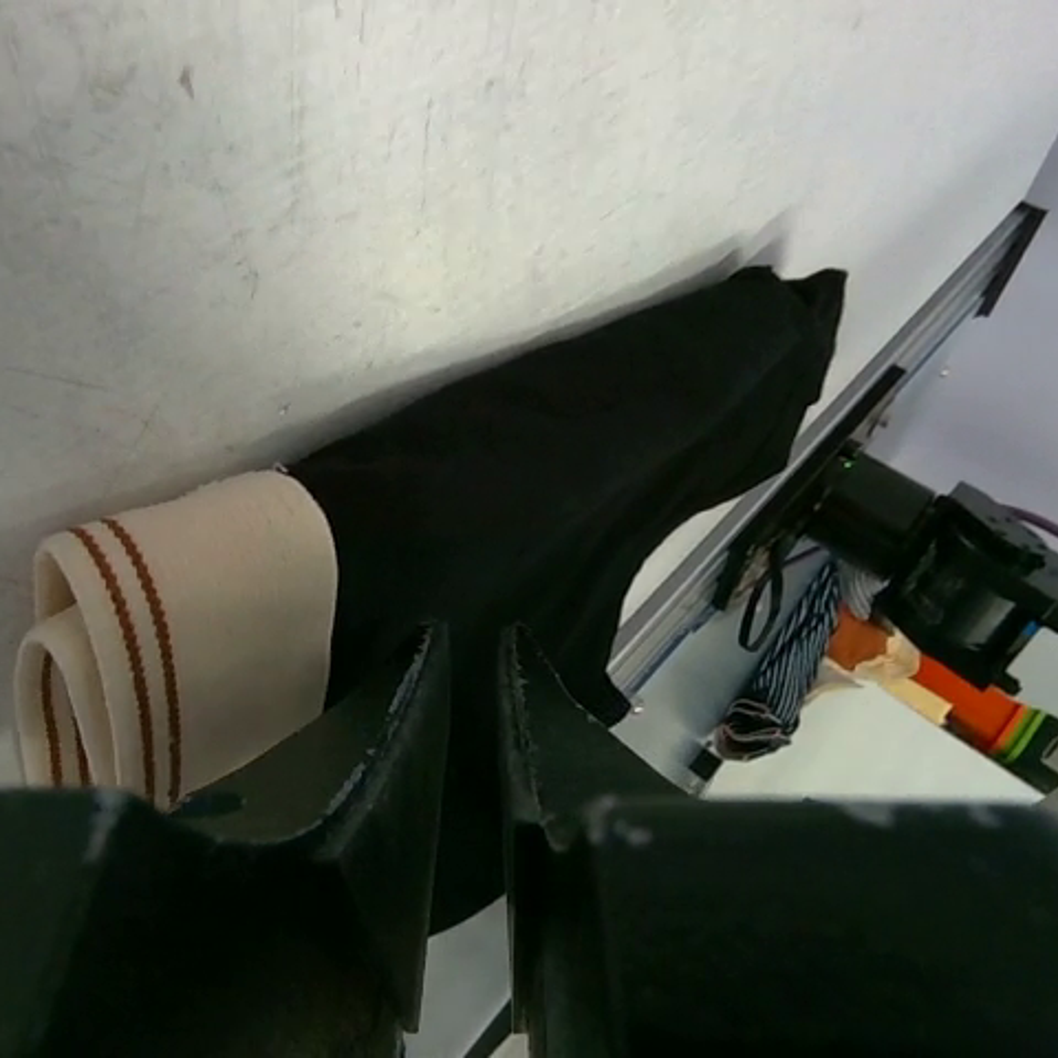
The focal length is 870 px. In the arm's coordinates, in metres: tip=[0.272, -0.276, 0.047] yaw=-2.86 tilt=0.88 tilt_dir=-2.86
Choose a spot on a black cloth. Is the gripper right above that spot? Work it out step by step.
Black cloth: at (508, 501)
Where the gripper would land: (409, 588)
Offset right in the image: about 0.027 m
Offset up in the image: about 0.000 m
Image right, in the arm's axes = (cos(yaw), sin(yaw)) = (cos(-2.86), sin(-2.86)) = (-0.961, -0.278)
Image up, in the arm's axes = (-sin(yaw), cos(yaw)) = (0.278, -0.961)
Move = offset right * image right + offset up * image up = 0.027 * (-0.961, -0.278) + 0.000 * (0.278, -0.961) = (-0.026, -0.008) m
New position = tip + move = (0.272, -0.276) + (-0.026, -0.008) = (0.246, -0.284) m
Length of the move = sqrt((-0.026)^2 + (-0.008)^2) = 0.027 m
Lined up (within 0.02 m)? 0.027 >= 0.02, so no
